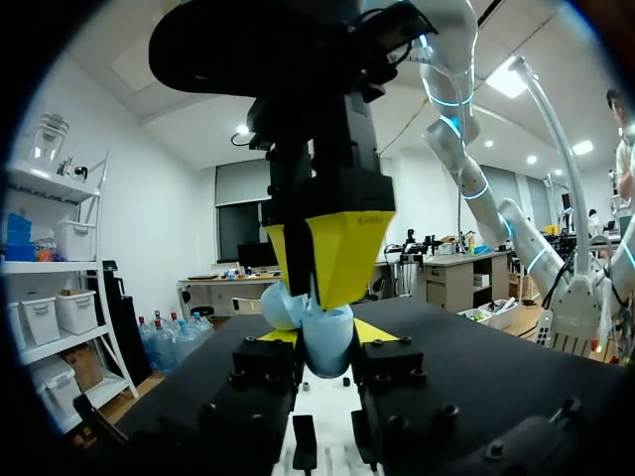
Of the two, pixel [179, 228] and pixel [159, 284], the one nearest the camera is pixel [159, 284].
Of the two, pixel [482, 161] and pixel [166, 314], the one nearest the camera is pixel [166, 314].
Of the two, pixel [183, 294] and pixel [457, 368], the one nearest the camera is pixel [457, 368].
The Euclidean distance from pixel [179, 228] to pixel [159, 284] measures 0.85 m.
The camera is separated from pixel [165, 145] by 1.84 m.
Pixel [482, 161] and pixel [166, 314] are 5.62 m apart.
